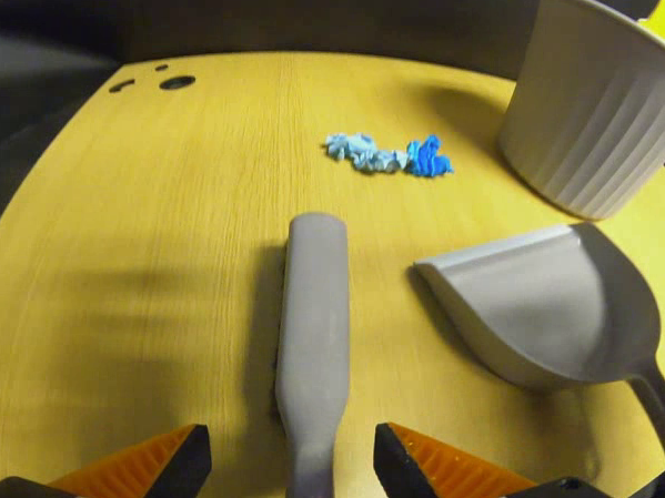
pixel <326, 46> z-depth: 0.518 meters
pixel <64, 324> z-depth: 0.192 meters
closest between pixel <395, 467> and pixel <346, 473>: pixel <395, 467>
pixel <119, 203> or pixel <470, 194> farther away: pixel <470, 194>
